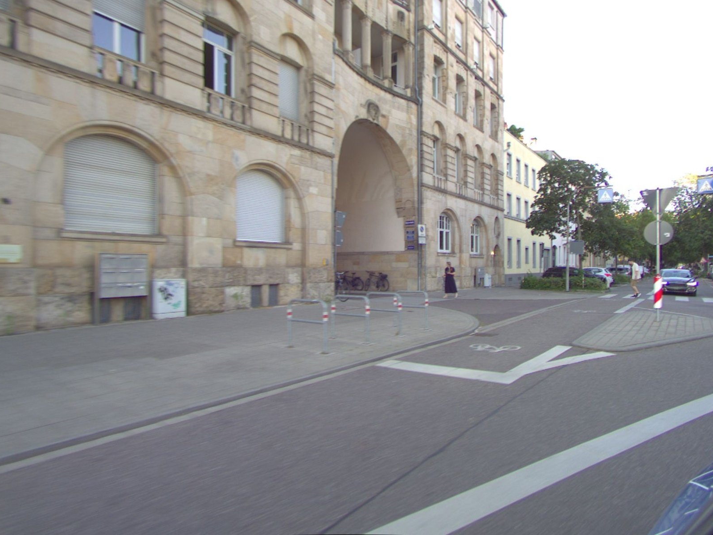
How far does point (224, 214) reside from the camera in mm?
13197

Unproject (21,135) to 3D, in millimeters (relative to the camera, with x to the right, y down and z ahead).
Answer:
(-6858, -2608, 8915)

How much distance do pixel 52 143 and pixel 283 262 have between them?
24.3ft

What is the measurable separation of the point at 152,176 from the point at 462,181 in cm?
1988

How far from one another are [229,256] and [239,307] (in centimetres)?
156

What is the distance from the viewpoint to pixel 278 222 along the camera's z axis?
605 inches

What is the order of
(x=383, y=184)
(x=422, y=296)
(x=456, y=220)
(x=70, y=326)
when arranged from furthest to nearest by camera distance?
(x=456, y=220) → (x=383, y=184) → (x=422, y=296) → (x=70, y=326)

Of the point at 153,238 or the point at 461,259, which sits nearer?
the point at 153,238

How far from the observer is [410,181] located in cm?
2281

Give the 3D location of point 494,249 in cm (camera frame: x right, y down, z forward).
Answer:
(976, -120, 3140)

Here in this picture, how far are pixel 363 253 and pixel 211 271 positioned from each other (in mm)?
13425

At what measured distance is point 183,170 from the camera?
1189cm

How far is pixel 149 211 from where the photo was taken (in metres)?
11.6

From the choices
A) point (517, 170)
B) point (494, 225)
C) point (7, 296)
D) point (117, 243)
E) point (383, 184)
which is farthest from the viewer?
point (517, 170)

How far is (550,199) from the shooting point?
30339 mm

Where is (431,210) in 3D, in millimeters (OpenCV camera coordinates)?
(3983, -2924, 23648)

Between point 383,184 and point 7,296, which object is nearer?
point 7,296

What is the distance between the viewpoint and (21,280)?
8859 mm

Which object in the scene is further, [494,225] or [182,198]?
[494,225]

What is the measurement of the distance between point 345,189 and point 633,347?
64.7 feet

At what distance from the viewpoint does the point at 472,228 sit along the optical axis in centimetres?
2944

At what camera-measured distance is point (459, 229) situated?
27.1 m

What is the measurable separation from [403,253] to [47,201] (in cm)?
1683
